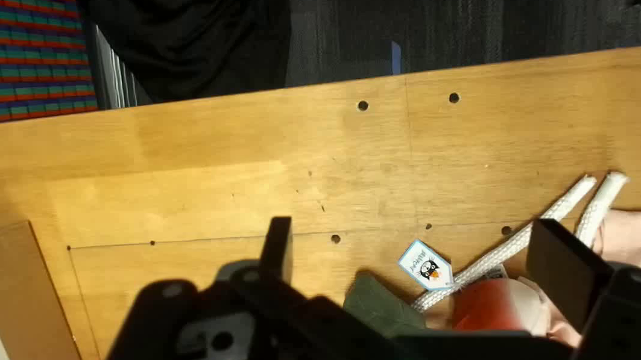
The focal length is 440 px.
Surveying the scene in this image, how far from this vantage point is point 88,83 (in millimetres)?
1196

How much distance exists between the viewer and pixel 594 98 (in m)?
0.36

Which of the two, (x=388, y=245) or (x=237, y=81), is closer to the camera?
(x=388, y=245)

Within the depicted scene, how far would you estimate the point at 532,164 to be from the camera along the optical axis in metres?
0.39

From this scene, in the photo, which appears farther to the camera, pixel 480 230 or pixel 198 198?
pixel 198 198

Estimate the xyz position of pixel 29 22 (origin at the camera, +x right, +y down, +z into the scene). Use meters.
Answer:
(-0.681, -0.371, 1.045)

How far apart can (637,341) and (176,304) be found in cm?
9.5

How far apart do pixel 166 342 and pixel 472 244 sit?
0.37 meters

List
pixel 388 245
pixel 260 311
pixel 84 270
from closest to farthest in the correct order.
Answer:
pixel 260 311 < pixel 388 245 < pixel 84 270

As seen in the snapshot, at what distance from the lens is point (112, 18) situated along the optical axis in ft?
3.89

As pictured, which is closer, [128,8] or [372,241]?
[372,241]

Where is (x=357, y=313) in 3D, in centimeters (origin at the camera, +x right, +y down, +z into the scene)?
(3.5, 12.5, 41.2)

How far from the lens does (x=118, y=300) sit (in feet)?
1.64

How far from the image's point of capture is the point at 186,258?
472 mm

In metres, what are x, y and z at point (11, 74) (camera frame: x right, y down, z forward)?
(-0.684, -0.235, 0.989)

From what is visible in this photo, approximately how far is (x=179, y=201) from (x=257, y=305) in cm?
37.7

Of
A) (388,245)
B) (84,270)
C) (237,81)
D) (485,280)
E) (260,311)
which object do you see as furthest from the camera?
(237,81)

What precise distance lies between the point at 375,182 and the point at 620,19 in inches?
36.71

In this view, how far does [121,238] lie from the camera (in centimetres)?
48.1

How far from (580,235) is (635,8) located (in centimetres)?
88.6

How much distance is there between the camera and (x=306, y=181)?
16.84 inches

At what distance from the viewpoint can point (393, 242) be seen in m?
0.43

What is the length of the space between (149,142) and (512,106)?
346 mm
